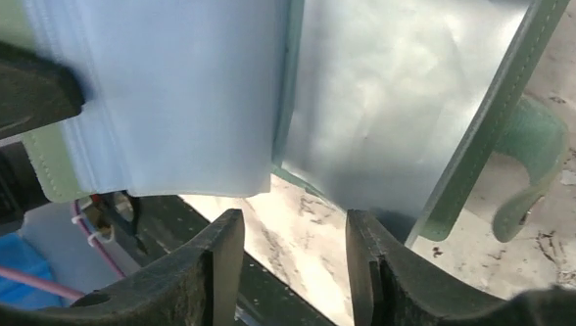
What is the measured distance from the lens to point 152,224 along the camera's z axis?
1.253ft

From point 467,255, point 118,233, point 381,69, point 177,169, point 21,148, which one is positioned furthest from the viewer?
point 118,233

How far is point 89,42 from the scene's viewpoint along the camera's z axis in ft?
0.379

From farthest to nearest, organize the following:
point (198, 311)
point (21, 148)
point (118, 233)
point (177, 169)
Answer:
point (118, 233) → point (21, 148) → point (177, 169) → point (198, 311)

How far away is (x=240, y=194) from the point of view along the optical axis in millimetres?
156

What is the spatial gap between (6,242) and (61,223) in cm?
22.5

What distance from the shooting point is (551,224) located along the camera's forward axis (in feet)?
0.483

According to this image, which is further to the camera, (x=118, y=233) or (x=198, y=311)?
(x=118, y=233)

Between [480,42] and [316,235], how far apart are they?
0.158 meters

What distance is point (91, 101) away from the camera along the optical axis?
0.418ft

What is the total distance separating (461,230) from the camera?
17.4 centimetres

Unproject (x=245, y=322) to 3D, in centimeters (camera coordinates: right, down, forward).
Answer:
(-3.2, 12.2, 32.6)

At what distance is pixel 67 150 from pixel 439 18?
117mm

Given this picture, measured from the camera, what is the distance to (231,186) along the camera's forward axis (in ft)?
0.500

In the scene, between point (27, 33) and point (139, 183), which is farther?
point (139, 183)

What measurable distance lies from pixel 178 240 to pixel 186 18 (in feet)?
0.900

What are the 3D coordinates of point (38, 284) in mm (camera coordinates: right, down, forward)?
(-187, 91, 328)

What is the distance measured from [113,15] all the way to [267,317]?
0.815ft

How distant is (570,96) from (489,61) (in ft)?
0.164

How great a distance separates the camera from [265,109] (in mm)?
136

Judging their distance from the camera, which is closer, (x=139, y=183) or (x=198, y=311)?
(x=198, y=311)

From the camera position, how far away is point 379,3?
111mm

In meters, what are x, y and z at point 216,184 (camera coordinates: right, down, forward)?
(-0.025, 0.008, 0.151)
